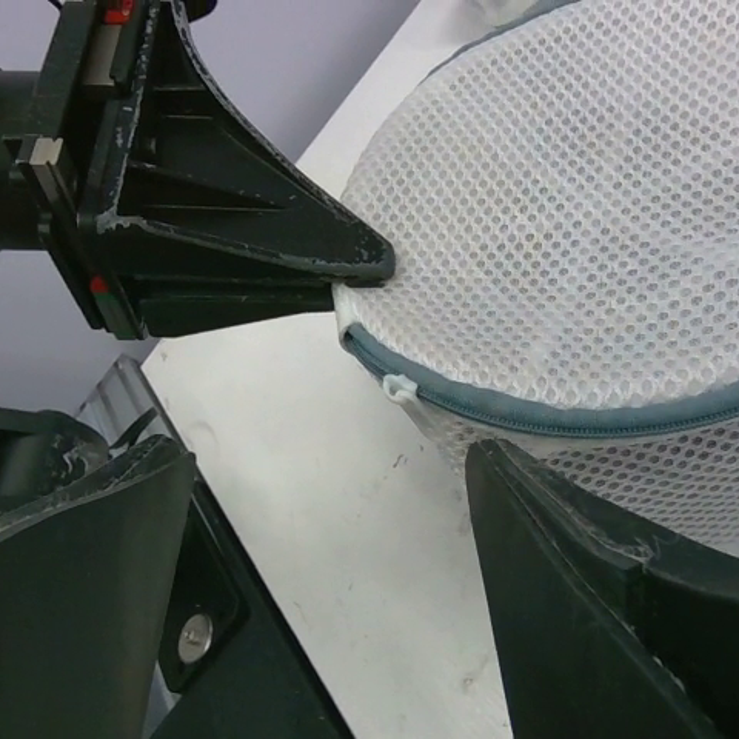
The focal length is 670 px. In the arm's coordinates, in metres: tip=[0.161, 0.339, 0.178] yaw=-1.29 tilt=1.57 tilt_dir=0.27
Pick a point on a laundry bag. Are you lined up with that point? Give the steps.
Laundry bag: at (668, 185)
Where the gripper would land, going straight down: (633, 644)
Error right in the picture ≈ 0.084 m
Error up in the picture ≈ 0.067 m
Picture right, in the arm's axes = (cos(yaw), sin(yaw)) = (cos(-1.29), sin(-1.29)) = (0.277, -0.961)
Picture up, in the arm's axes = (-sin(yaw), cos(yaw)) = (0.961, 0.277)
Move = error right × picture right + error up × picture up = 0.084 × (0.277, -0.961) + 0.067 × (0.961, 0.277) = (0.088, -0.062) m
Goal = tip + move = (0.161, 0.339) + (0.088, -0.062) = (0.249, 0.277) m
Distance to move = √(0.088² + (-0.062)²) = 0.108 m
Lined up (within 0.02 m)? 0.108 ≥ 0.02, so no
